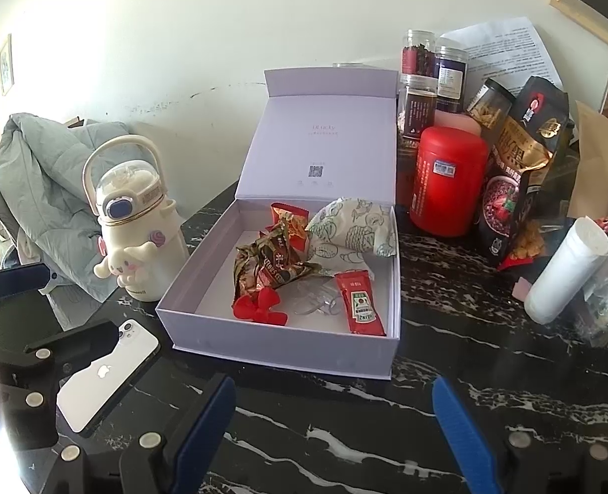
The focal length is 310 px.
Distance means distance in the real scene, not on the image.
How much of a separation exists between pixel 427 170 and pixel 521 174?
133 mm

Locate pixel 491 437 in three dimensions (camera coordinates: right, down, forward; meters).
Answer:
(0.052, 0.052, 0.061)

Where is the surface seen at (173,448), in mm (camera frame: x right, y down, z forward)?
(-37, 51, 63)

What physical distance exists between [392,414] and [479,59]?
579mm

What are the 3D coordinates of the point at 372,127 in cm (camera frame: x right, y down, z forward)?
(10.3, -19.3, 45.1)

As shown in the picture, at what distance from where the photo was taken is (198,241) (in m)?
0.461

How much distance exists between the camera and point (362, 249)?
13.28 inches

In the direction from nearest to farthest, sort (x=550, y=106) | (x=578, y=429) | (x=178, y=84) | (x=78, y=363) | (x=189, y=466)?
(x=189, y=466) < (x=78, y=363) < (x=578, y=429) < (x=550, y=106) < (x=178, y=84)

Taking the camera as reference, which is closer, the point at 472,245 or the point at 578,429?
the point at 578,429

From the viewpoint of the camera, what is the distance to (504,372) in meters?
0.240

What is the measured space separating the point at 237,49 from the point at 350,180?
48.4cm

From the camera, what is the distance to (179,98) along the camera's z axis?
0.736 meters

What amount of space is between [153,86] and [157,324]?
759 millimetres

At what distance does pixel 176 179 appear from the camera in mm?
906

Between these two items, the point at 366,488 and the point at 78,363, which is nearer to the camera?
the point at 78,363

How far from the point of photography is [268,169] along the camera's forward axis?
44.3 centimetres

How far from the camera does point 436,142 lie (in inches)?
14.58

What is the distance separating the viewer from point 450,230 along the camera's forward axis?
0.422 m

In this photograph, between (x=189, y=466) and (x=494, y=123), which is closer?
(x=189, y=466)

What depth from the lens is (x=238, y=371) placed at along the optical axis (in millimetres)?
270

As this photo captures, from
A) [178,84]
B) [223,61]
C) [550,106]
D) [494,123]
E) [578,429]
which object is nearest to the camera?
[578,429]

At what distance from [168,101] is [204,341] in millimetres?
764

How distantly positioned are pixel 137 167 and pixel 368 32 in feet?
1.628
